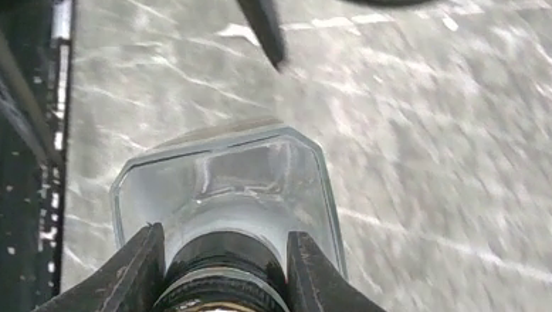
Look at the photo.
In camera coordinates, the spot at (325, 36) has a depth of 41.0 centimetres.
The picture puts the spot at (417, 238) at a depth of 36.4 centimetres.
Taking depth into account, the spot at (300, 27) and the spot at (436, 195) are 14.2 centimetres apart.
